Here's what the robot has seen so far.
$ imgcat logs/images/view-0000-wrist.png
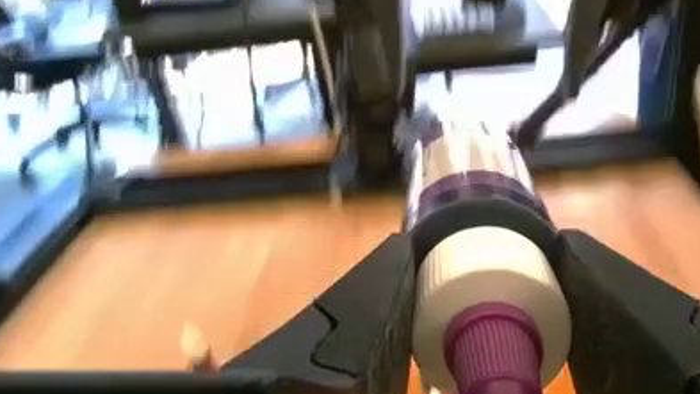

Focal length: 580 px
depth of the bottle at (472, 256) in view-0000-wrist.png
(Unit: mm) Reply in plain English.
That's 93 mm.
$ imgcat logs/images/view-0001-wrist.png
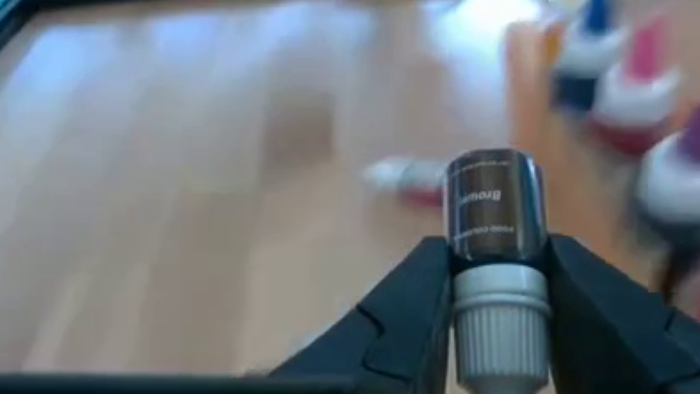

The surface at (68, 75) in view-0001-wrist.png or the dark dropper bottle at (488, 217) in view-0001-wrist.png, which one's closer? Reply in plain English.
The dark dropper bottle at (488, 217) in view-0001-wrist.png is the nearer one.
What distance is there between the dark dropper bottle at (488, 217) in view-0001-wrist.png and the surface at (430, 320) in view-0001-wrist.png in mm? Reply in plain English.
33 mm
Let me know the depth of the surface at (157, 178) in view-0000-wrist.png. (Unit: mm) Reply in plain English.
Its depth is about 785 mm.
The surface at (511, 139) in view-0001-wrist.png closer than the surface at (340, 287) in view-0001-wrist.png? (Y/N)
N
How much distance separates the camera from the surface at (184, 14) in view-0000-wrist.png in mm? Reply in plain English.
Roughly 1013 mm.
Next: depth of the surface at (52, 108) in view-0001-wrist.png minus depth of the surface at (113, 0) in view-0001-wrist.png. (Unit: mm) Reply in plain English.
Depth difference is -146 mm.
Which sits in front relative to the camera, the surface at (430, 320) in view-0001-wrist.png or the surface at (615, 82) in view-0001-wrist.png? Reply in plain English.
The nearer one is the surface at (430, 320) in view-0001-wrist.png.
